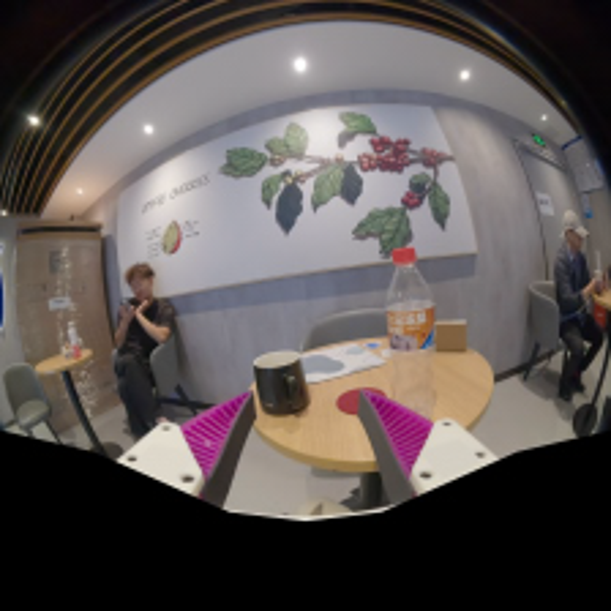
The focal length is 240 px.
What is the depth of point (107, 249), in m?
1.882
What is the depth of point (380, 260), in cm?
146.0
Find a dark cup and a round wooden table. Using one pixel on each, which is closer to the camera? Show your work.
Dark cup: pixel (282, 383), depth ≈ 40.4 cm
Round wooden table: pixel (325, 432), depth ≈ 34.0 cm
Compare the depths: 34.0 < 40.4
Closer to the camera: round wooden table
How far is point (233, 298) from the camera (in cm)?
167.5
